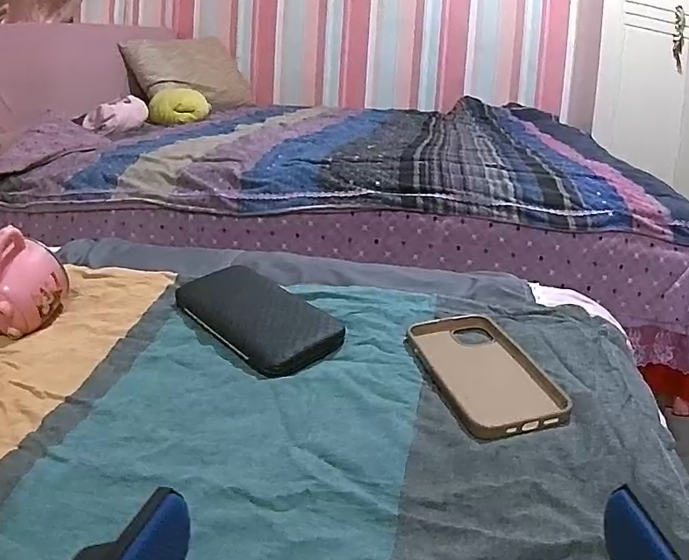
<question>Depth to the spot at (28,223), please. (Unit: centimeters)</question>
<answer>115 cm</answer>
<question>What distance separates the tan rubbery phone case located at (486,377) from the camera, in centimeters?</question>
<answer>37 cm</answer>
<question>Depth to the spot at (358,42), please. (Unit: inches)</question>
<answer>108 in</answer>
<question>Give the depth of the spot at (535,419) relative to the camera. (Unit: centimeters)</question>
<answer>31 cm</answer>
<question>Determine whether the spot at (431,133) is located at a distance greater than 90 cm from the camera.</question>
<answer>yes</answer>
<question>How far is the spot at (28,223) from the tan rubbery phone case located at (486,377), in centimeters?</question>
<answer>119 cm</answer>
